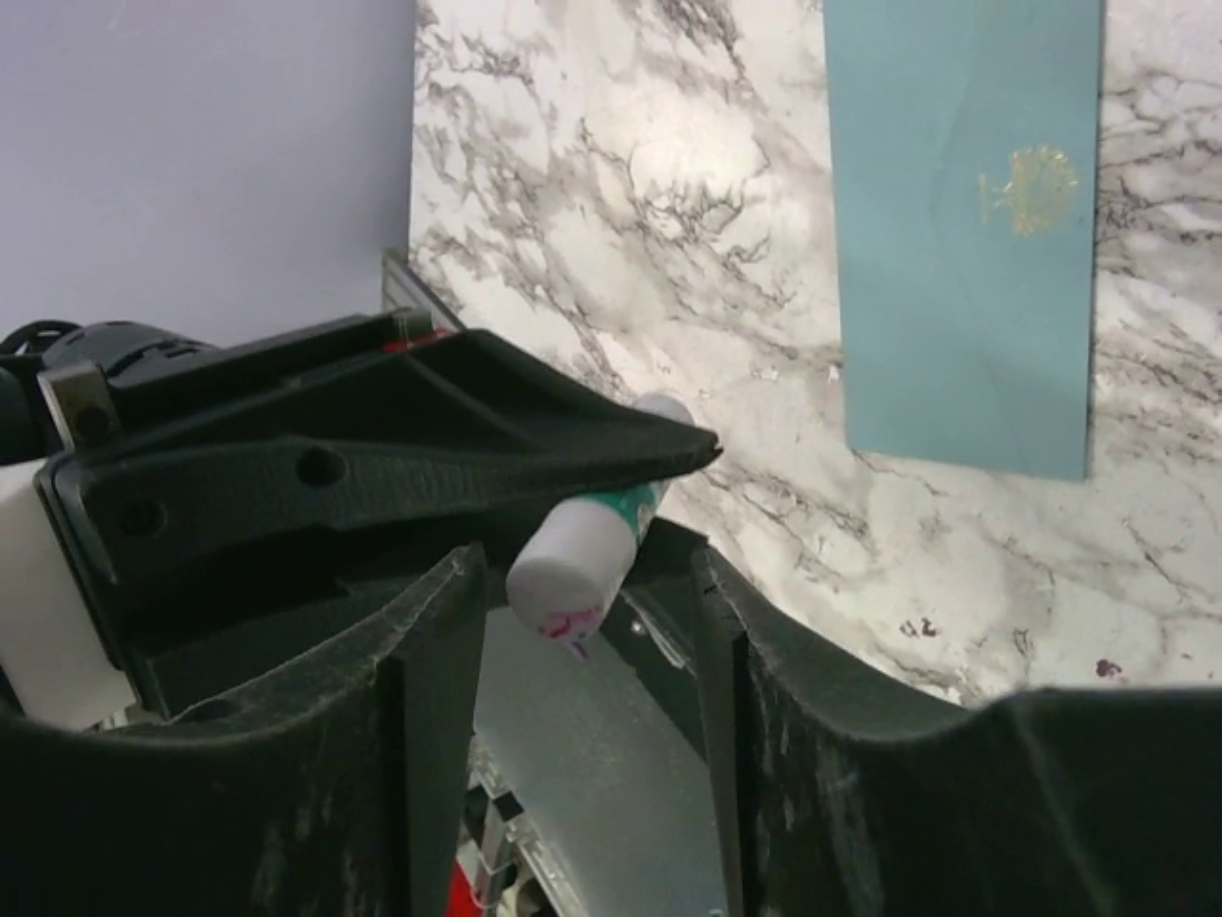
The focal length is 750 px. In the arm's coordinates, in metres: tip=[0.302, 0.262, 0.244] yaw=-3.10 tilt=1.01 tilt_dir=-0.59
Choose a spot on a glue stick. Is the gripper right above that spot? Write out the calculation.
Glue stick: pixel (566, 577)
Spot straight below the gripper: (587, 562)
Error right in the image ≈ 0.006 m (measured parallel to the ground, though from here the point appears left of the landing spot)
Error up in the image ≈ 0.003 m
Image right, in the arm's axes = (cos(yaw), sin(yaw)) = (cos(-3.10), sin(-3.10)) = (-0.999, -0.042)
Image up, in the arm's axes = (-sin(yaw), cos(yaw)) = (0.042, -0.999)
Move = error right * image right + error up * image up = 0.006 * (-0.999, -0.042) + 0.003 * (0.042, -0.999) = (-0.006, -0.003) m
Goal = tip + move = (0.302, 0.262) + (-0.006, -0.003) = (0.296, 0.259) m
Distance to move = sqrt((-0.006)^2 + (-0.003)^2) = 0.007 m
Lined up (within 0.02 m)? 0.007 < 0.02, so yes
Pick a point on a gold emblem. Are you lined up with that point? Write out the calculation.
Gold emblem: pixel (1037, 195)
Spot straight below the gripper: (587, 562)
Error right in the image ≈ -0.027 m (measured parallel to the ground, though from here the point appears right of the landing spot)
Error up in the image ≈ 0.066 m
Image right, in the arm's axes = (cos(yaw), sin(yaw)) = (cos(-3.10), sin(-3.10)) = (-0.999, -0.042)
Image up, in the arm's axes = (-sin(yaw), cos(yaw)) = (0.042, -0.999)
Move = error right * image right + error up * image up = -0.027 * (-0.999, -0.042) + 0.066 * (0.042, -0.999) = (0.030, -0.065) m
Goal = tip + move = (0.302, 0.262) + (0.030, -0.065) = (0.332, 0.197) m
Distance to move = sqrt(0.030^2 + (-0.065)^2) = 0.072 m
Lined up (within 0.02 m)? 0.072 >= 0.02, so no
